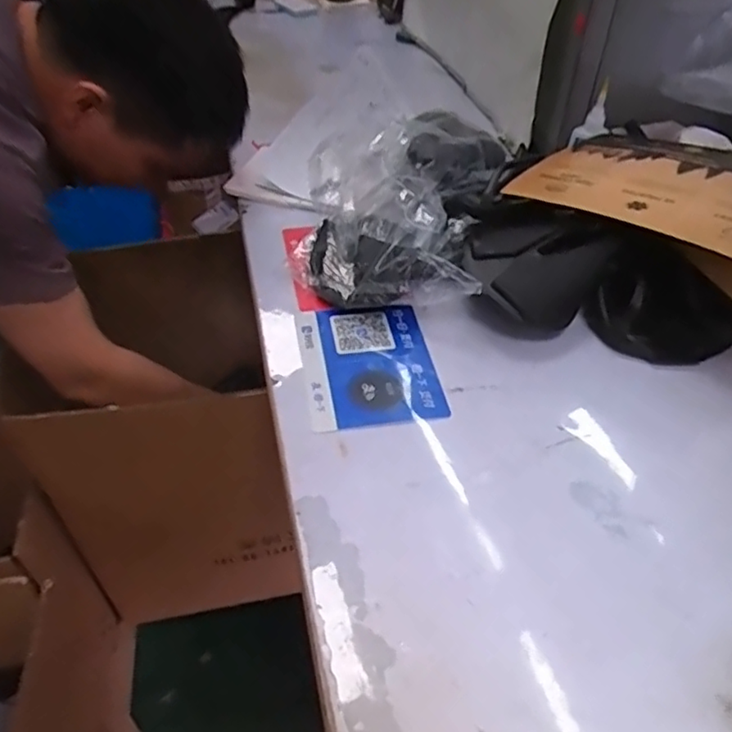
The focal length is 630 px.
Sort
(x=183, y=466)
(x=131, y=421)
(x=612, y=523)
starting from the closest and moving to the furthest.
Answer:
(x=612, y=523) → (x=131, y=421) → (x=183, y=466)

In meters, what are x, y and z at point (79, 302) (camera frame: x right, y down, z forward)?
(-0.305, -0.068, 0.666)

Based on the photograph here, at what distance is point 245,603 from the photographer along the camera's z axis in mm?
1074

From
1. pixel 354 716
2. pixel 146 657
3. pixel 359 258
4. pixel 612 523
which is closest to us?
pixel 354 716

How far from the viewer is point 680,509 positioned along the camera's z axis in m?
0.475

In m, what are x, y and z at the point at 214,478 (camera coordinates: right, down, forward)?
(-0.205, 0.152, 0.844)

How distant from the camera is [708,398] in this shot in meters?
0.556

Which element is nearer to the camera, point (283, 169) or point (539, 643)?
point (539, 643)

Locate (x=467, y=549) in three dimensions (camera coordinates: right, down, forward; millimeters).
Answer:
(71, 127, 433)

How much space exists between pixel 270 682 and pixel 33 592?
49.4 centimetres

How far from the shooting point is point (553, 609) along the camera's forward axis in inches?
16.17

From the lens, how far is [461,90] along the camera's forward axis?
1048 mm

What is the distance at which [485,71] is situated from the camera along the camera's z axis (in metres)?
0.948

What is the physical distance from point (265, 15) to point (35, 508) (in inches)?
40.83

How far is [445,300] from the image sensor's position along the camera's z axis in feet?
1.977

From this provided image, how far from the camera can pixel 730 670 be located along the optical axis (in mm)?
383

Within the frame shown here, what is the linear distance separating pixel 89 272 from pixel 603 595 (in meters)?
0.740

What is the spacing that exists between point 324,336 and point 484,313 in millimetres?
153

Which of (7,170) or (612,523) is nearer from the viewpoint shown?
(612,523)

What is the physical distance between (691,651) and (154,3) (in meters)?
0.699

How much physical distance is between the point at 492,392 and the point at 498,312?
0.086 metres

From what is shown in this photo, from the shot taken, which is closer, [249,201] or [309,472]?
[309,472]

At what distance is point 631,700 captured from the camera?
370 millimetres
